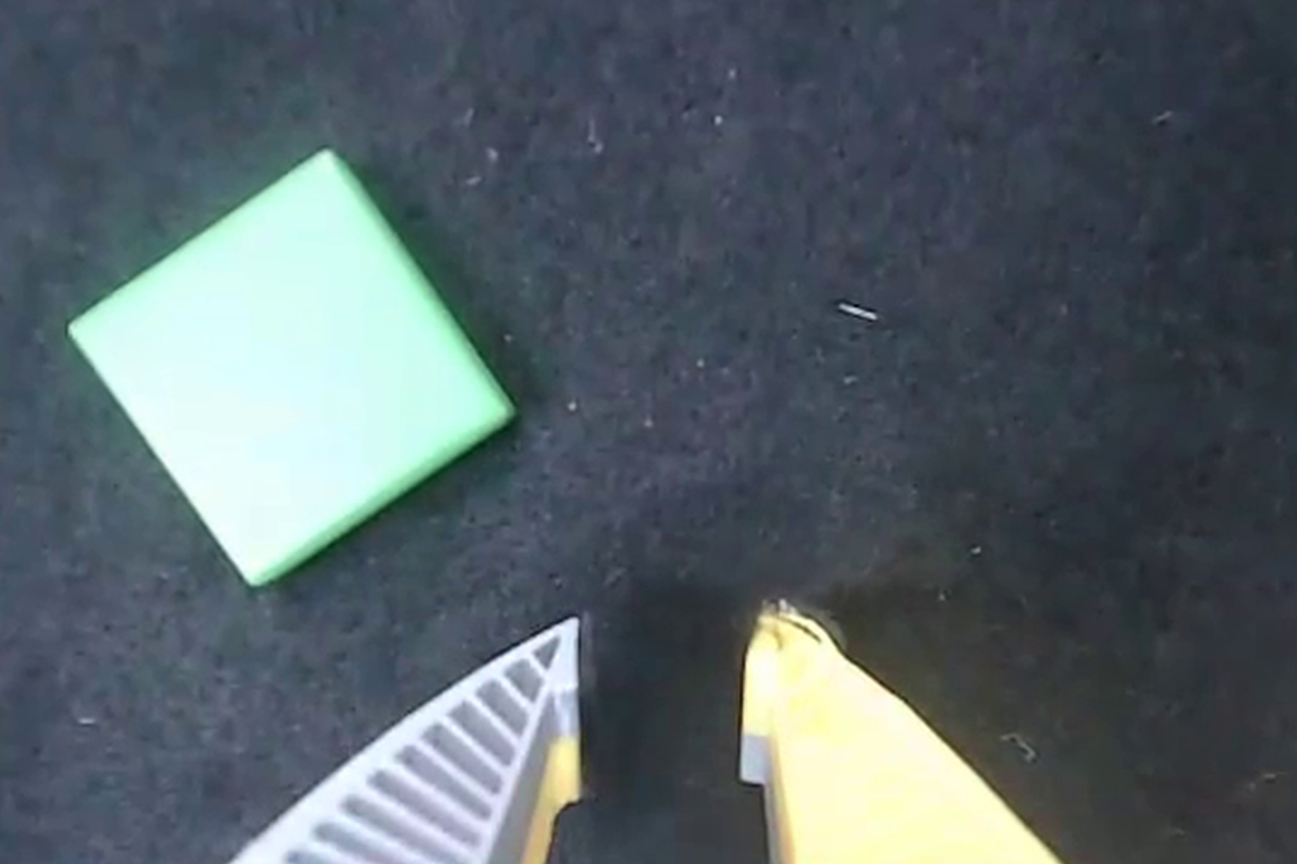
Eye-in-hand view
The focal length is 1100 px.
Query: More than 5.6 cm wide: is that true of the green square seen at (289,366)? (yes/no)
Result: no
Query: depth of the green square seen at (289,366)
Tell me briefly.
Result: The green square seen at (289,366) sits 11.8 cm from the camera.
